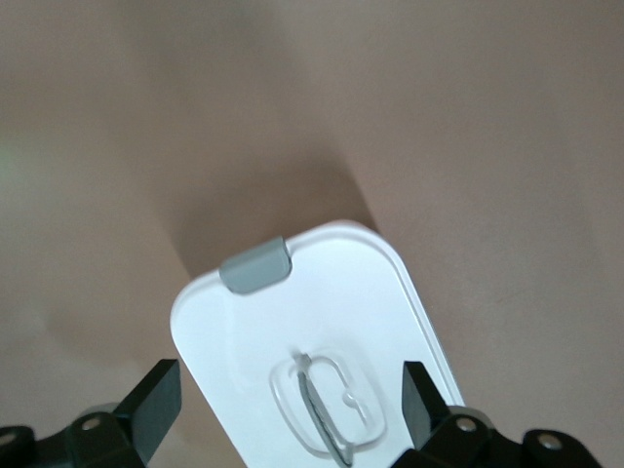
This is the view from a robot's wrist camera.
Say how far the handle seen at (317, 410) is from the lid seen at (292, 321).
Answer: 9.2 centimeters
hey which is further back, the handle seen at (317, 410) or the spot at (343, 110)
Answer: The spot at (343, 110)
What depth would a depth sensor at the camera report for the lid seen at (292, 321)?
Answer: 34.4 centimeters
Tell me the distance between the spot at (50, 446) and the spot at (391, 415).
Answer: 32.2 centimeters
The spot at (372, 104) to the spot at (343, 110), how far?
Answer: 3.4 centimeters
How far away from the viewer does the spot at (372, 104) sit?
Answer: 42.9 centimeters
